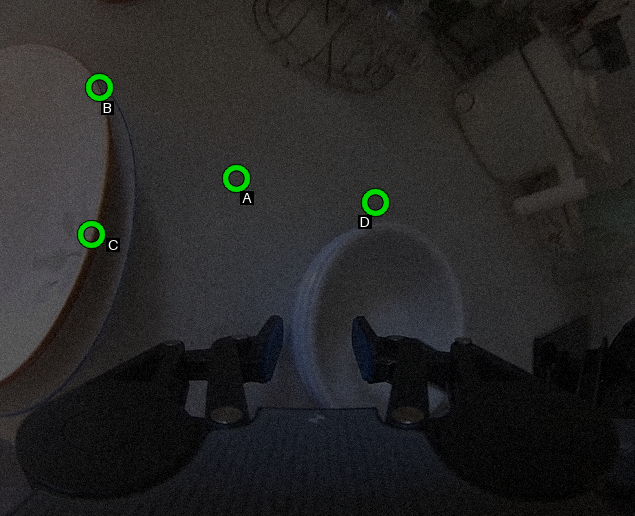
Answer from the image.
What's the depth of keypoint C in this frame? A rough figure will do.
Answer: 4 inches.
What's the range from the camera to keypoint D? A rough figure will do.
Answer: 10 inches.
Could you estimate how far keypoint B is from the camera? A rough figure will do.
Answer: 4 inches.
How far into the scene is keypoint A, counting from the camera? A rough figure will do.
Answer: 7 inches.
